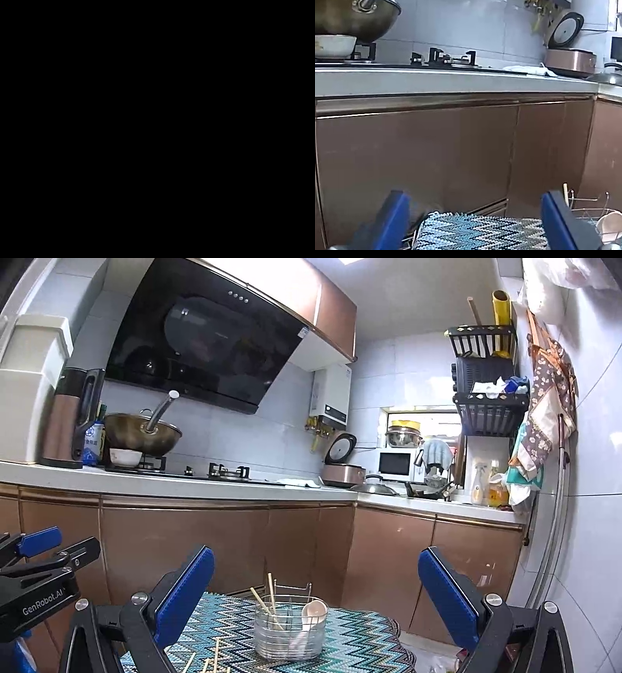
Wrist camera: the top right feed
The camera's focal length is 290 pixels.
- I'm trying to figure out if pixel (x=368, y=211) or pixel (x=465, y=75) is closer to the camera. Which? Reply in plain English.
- Pixel (x=368, y=211) is in front.
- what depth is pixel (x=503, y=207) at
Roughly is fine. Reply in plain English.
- Its depth is about 89 centimeters.
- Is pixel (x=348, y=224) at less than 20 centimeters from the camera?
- no
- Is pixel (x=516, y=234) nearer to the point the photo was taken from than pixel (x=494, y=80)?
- yes
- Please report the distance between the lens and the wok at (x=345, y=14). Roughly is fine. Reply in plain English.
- Looks like 58 centimeters.
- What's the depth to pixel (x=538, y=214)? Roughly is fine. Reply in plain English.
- Estimated at 108 centimeters.
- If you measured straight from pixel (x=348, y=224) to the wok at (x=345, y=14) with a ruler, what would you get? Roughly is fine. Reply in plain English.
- 46 centimeters or so.
